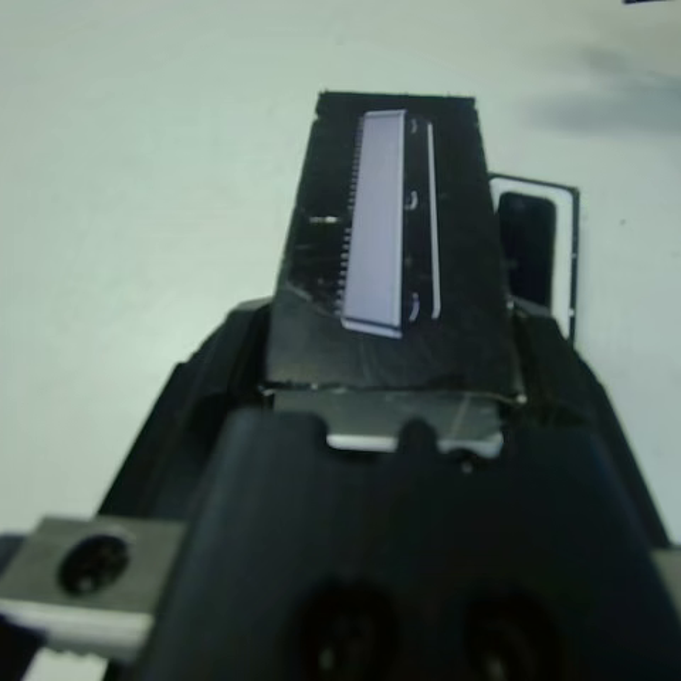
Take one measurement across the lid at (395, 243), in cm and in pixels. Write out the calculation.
True span ≈ 5.0 cm
Edge pixels: (289, 237), (500, 249)
Span in pixels = sqrt((500 - 289)^2 + (249 - 237)^2) = 211 px
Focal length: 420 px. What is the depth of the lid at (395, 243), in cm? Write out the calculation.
Distance from the camera = focal length * true span / span in pixels = 420 * 5.0 / 211 = 10.0 cm
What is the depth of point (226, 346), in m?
0.084
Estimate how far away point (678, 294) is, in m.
0.212
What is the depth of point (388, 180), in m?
0.110
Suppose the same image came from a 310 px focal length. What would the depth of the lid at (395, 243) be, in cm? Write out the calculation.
Distance from the camera = focal length * true span / span in pixels = 310 * 5.0 / 211 = 7.3 cm
